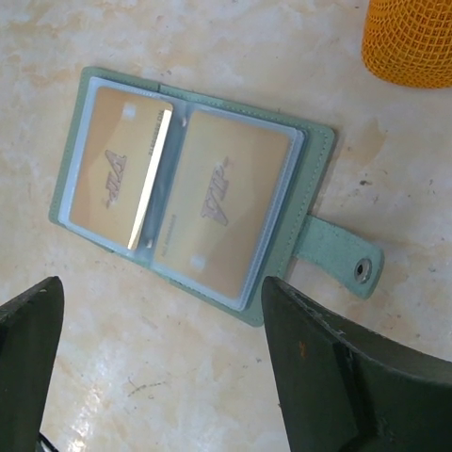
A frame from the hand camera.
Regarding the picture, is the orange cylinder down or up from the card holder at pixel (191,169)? up
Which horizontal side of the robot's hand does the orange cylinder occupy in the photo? right
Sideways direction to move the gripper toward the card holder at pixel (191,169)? right
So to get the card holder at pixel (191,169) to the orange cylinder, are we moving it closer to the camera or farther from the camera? closer
